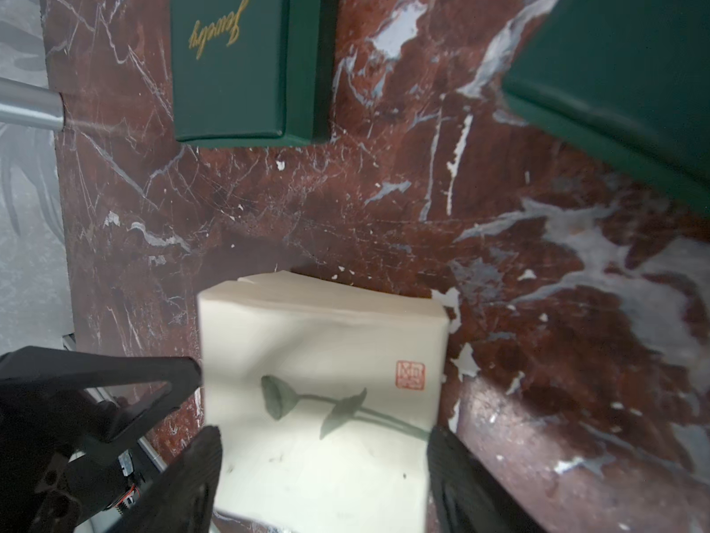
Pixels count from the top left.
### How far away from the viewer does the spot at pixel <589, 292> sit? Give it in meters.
About 0.101 m.

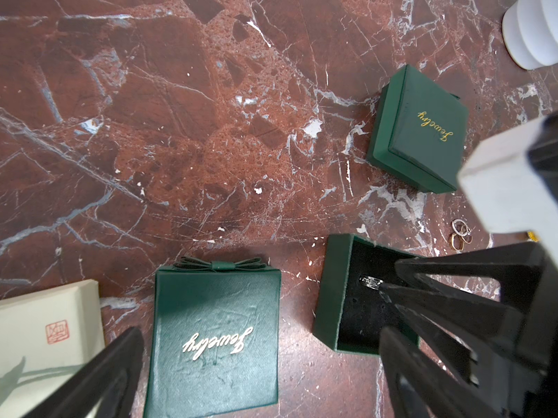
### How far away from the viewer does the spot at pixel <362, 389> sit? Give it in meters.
About 0.212 m.

